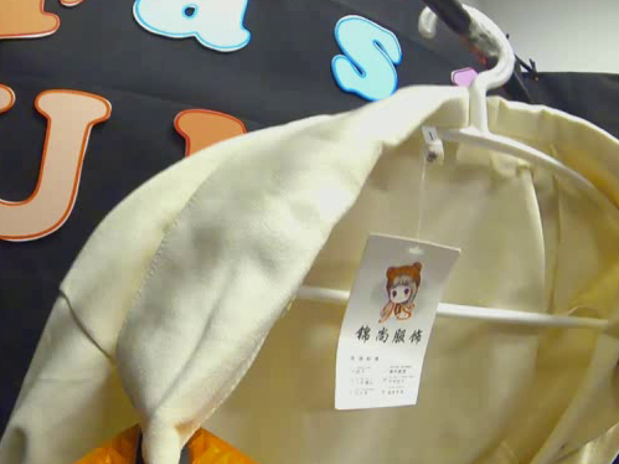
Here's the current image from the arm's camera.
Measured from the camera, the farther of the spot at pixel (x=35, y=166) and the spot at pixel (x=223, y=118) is the spot at pixel (x=223, y=118).
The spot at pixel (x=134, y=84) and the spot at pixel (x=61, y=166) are 0.22 meters apart.
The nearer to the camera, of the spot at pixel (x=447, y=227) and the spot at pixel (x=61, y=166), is the spot at pixel (x=447, y=227).
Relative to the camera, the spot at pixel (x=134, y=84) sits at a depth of 0.62 meters.
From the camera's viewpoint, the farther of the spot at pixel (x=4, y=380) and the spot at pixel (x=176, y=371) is the spot at pixel (x=4, y=380).
